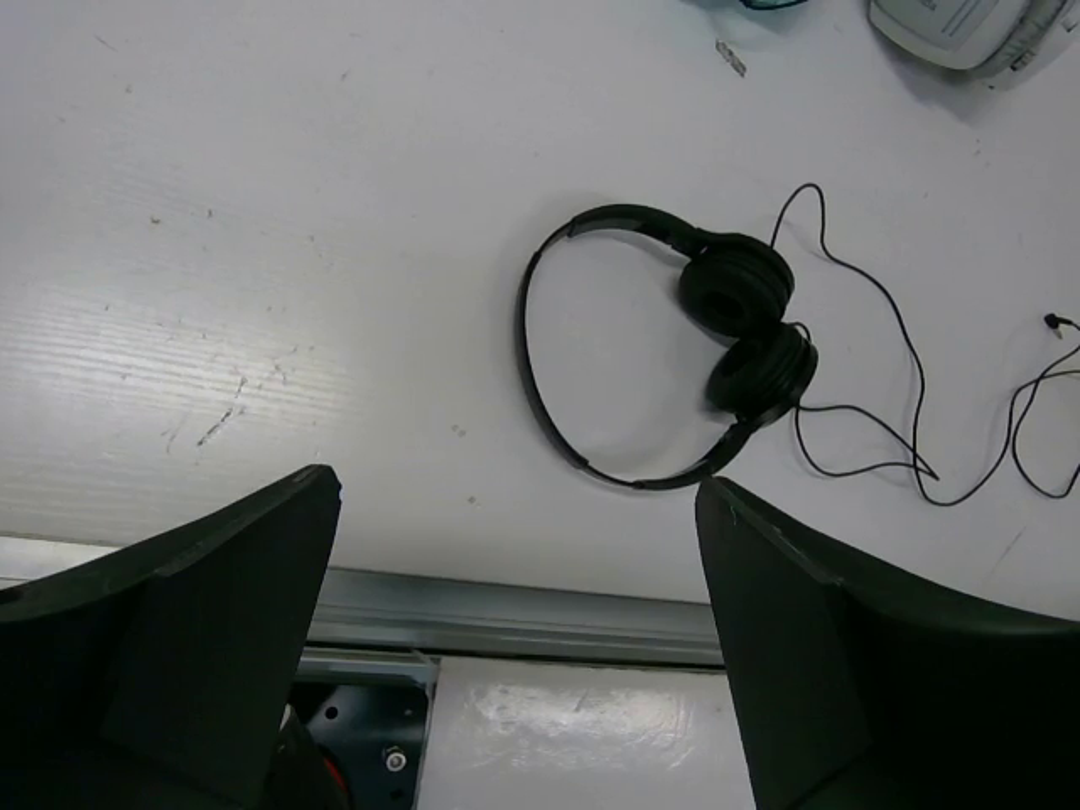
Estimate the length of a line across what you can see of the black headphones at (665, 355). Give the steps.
True size ≈ 17.8 cm
Edge pixels: (515, 312), (801, 395)
Size in the image = √((801 - 515)² + (395 - 312)²) = 298 px
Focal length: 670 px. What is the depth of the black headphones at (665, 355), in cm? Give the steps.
Depth = focal length · true size / size in the image = 670 · 17.8 / 298 = 40.0 cm
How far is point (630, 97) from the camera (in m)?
0.440
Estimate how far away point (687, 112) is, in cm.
45.7
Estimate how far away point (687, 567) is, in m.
0.429
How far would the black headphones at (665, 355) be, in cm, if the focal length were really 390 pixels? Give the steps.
Depth = focal length · true size / size in the image = 390 · 17.8 / 298 = 23.3 cm
